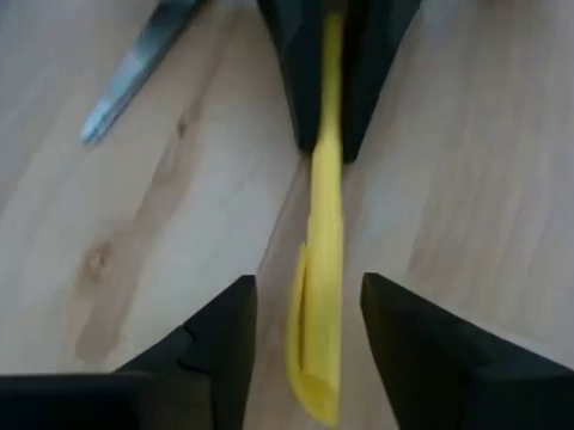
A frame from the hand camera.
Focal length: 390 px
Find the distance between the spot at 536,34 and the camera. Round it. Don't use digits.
Fifteen centimetres

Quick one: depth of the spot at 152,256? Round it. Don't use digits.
Thirteen centimetres

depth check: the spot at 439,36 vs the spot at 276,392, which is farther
The spot at 439,36

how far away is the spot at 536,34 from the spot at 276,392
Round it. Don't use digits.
Sixteen centimetres

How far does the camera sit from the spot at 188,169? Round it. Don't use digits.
Fourteen centimetres

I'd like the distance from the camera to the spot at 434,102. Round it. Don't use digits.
Fifteen centimetres

